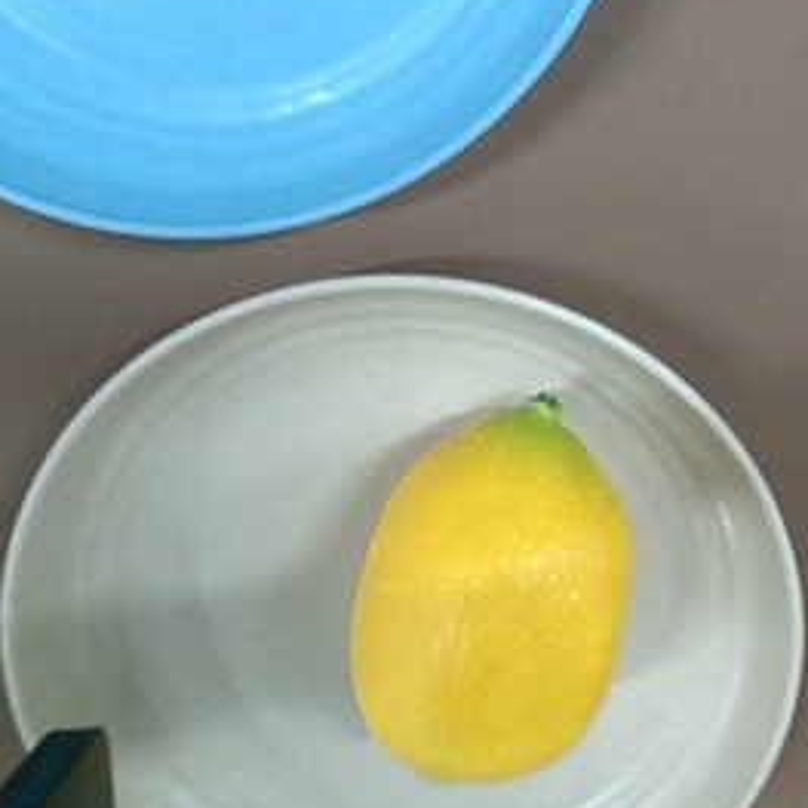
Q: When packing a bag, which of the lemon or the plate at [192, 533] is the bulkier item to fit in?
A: The plate
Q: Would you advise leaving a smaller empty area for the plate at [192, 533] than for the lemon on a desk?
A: No
